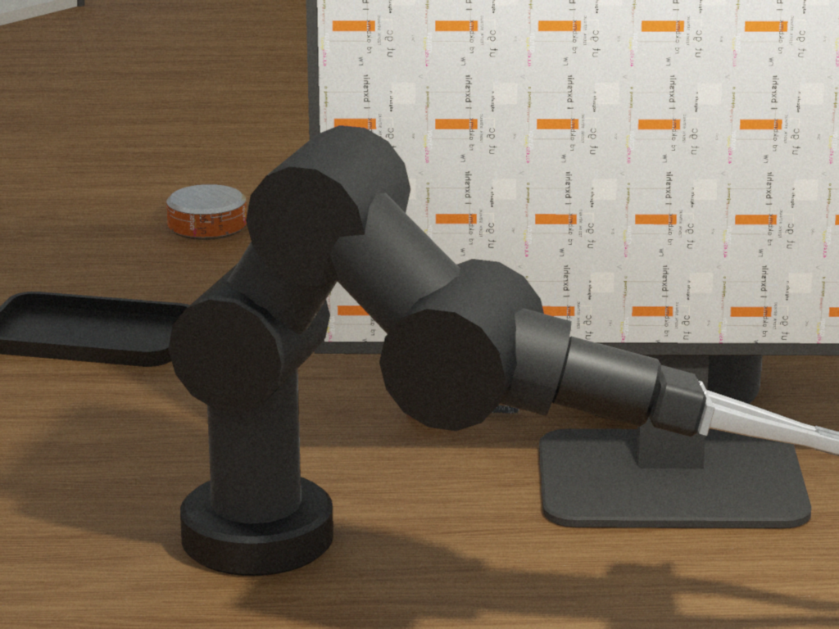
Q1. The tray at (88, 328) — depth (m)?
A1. 2.35

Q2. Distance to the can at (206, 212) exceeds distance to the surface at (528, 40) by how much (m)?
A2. 0.67

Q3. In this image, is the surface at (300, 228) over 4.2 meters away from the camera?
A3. No.

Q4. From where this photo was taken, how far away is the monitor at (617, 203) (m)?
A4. 1.95

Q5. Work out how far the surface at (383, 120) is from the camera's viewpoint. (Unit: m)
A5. 1.92

